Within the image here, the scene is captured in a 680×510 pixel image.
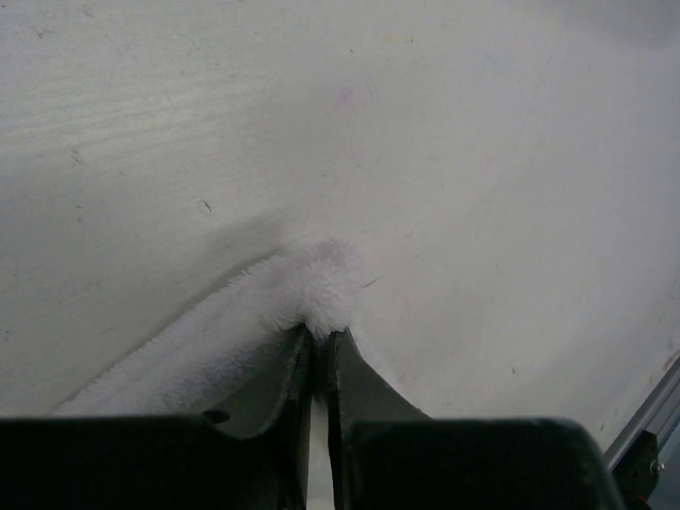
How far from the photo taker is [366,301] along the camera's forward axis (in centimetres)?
19.6

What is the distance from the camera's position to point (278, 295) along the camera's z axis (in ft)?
0.485

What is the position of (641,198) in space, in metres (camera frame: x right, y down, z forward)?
(0.254, -0.047, 0.343)

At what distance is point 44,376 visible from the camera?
129 mm

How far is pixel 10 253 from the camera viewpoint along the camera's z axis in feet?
0.397

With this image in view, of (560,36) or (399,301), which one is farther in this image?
(560,36)

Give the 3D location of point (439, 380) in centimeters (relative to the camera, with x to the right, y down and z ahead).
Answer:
(5.6, 7.1, 23.2)

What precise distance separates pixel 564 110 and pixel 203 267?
245 mm

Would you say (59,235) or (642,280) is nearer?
(59,235)

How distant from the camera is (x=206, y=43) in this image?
143mm

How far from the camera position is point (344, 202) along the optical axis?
7.16 inches

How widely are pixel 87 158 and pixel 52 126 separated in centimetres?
1.2

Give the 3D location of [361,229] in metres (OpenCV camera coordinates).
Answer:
(0.010, -0.011, 0.189)

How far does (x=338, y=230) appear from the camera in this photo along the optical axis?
182mm

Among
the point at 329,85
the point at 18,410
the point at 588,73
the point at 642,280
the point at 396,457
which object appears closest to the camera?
the point at 396,457

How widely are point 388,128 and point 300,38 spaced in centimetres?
5.4

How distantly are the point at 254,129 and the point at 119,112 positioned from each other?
4.5cm

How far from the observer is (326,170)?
0.175m

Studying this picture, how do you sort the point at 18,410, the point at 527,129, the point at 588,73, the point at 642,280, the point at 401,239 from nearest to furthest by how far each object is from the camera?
the point at 18,410, the point at 401,239, the point at 527,129, the point at 588,73, the point at 642,280

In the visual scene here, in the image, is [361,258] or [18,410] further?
[361,258]

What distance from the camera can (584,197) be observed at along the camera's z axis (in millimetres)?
292

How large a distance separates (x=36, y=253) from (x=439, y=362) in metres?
0.190

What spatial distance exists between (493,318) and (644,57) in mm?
245
